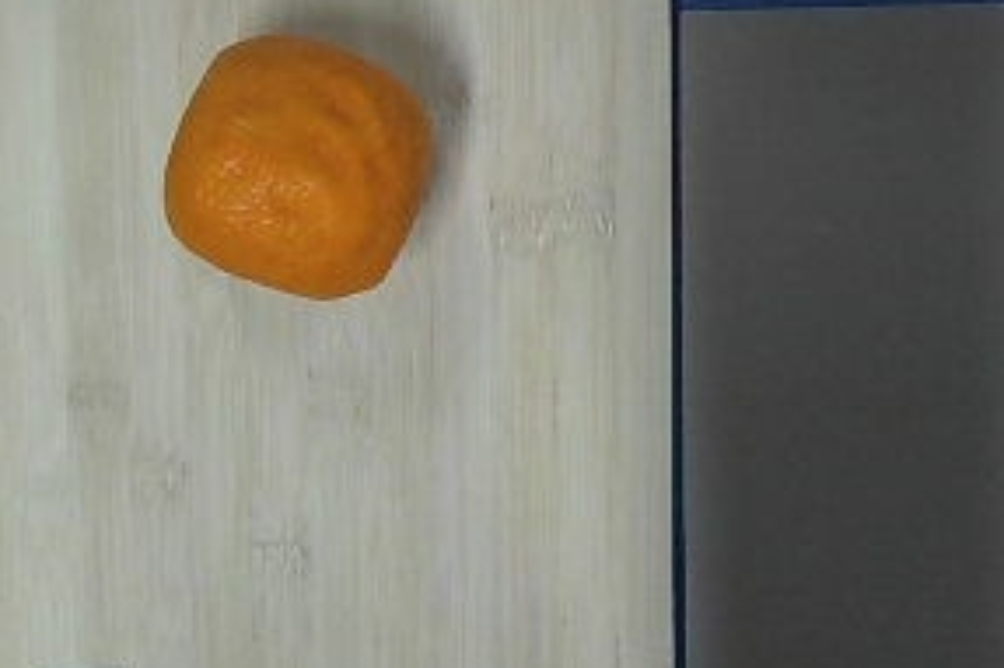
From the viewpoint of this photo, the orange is 0.430 m away.
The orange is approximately 0.070 m in width.
